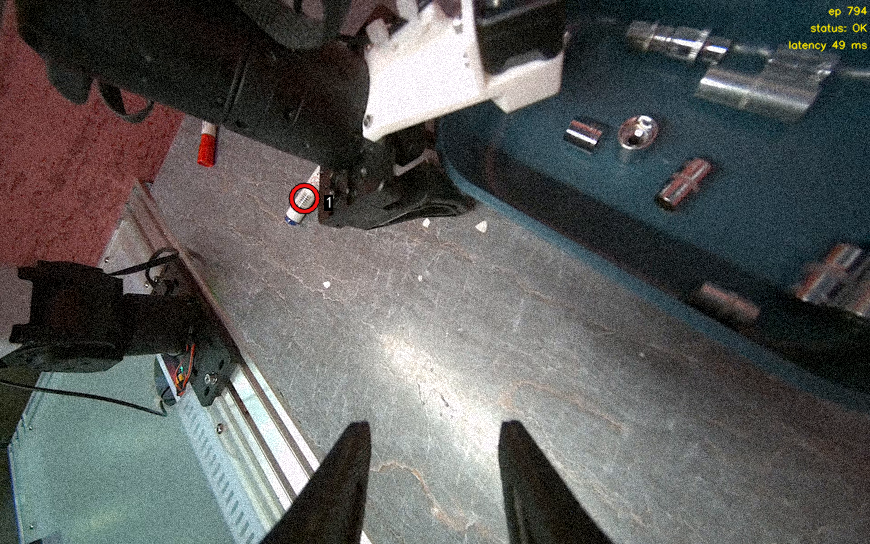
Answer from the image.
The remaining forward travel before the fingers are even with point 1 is 0.244m.
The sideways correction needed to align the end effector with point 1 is 0.129m left.
